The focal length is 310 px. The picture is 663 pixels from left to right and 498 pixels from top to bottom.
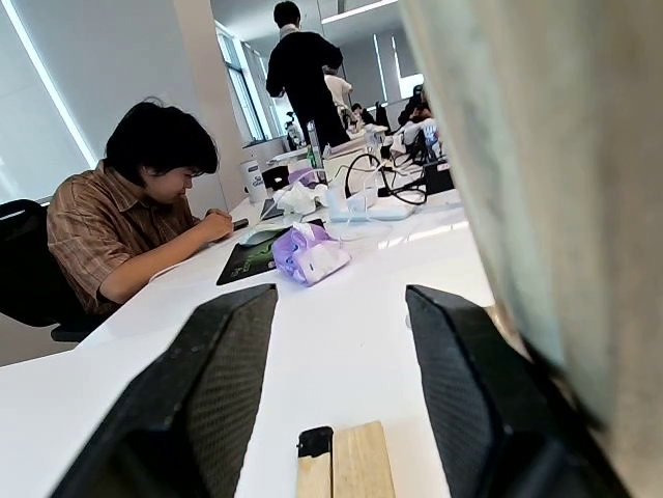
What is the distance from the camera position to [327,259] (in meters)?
0.517

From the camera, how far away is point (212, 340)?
6.4 cm

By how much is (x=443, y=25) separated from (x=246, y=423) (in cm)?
8.9

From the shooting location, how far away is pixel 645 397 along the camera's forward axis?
0.161 ft

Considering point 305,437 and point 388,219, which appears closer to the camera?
point 305,437

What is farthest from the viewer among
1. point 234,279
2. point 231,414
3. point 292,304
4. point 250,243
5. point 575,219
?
point 250,243

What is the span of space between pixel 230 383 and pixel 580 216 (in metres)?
0.070

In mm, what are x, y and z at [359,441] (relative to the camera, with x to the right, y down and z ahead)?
(15, 117, 217)

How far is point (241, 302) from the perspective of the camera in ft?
0.254

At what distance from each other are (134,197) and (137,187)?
1.20 inches

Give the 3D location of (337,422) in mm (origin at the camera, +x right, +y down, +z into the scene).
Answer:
(-1, 126, 261)

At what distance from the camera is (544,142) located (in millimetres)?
45

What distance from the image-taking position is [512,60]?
1.73 inches

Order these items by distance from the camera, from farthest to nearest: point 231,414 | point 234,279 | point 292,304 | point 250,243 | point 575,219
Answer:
point 250,243 → point 234,279 → point 292,304 → point 231,414 → point 575,219

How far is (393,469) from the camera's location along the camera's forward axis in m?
0.217

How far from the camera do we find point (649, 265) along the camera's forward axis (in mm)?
44

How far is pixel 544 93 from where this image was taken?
43 millimetres

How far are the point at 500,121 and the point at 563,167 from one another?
12 mm

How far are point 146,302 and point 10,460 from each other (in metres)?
0.343

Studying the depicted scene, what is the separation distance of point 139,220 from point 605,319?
41.87 inches

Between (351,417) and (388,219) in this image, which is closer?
(351,417)

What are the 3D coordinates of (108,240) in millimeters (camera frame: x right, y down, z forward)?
(-559, -76, 765)

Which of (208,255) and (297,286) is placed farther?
(208,255)
